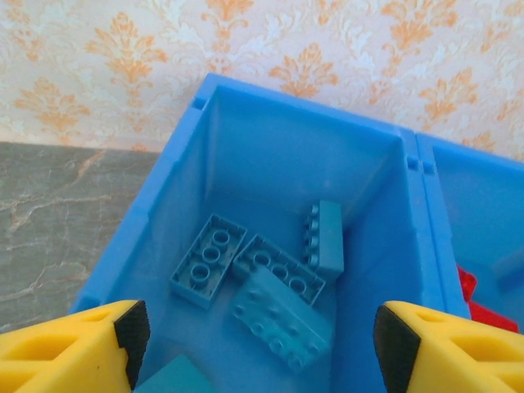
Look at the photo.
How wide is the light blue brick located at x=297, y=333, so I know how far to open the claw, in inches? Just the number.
1.4
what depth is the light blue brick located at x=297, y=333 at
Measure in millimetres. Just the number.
208
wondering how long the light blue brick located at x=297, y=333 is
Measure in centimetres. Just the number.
6.7
